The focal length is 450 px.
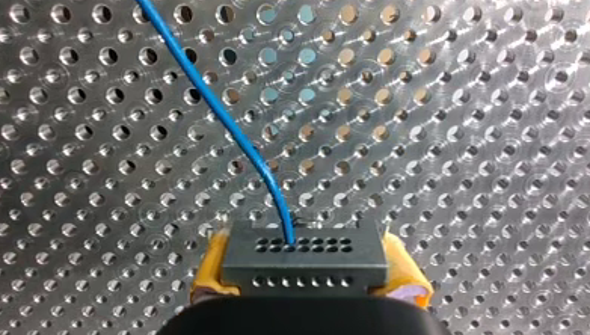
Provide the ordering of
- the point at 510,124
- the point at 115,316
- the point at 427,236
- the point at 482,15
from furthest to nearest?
1. the point at 115,316
2. the point at 427,236
3. the point at 510,124
4. the point at 482,15

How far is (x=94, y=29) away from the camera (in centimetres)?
23.0

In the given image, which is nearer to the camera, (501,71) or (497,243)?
(501,71)

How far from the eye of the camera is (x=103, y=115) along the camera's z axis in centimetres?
24.9

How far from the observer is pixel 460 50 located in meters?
0.233

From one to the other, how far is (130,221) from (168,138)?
0.059m

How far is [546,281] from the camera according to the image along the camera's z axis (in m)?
0.284

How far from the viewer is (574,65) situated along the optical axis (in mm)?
235

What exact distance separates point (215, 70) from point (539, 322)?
0.854 feet

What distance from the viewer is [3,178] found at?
0.858 feet

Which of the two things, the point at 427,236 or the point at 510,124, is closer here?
the point at 510,124

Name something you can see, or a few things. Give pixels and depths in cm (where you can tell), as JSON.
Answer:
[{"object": "perforated table", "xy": [491, 112], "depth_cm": 24.5}, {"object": "connector", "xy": [304, 251]}]

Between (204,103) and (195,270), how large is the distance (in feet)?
0.359

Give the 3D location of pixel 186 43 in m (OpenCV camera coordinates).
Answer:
(-0.055, -0.063, 0.232)

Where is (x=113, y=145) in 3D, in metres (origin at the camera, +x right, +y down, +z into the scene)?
(-0.100, -0.012, 0.253)

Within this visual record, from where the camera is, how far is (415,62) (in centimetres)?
23.5

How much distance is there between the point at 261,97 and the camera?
24.3cm

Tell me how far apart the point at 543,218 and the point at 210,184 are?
19.7 cm
